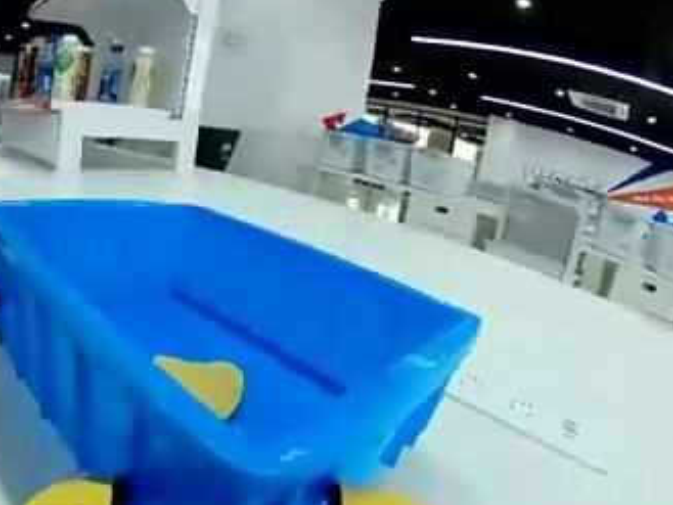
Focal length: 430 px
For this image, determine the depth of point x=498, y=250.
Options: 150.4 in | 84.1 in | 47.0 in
84.1 in
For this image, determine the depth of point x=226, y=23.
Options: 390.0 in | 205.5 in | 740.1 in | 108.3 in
108.3 in
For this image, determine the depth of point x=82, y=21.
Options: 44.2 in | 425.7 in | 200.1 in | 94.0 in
44.2 in
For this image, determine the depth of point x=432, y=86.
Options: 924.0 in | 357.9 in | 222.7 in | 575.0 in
222.7 in
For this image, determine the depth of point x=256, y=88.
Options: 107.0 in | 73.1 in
107.0 in
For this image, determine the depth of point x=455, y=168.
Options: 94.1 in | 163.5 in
94.1 in
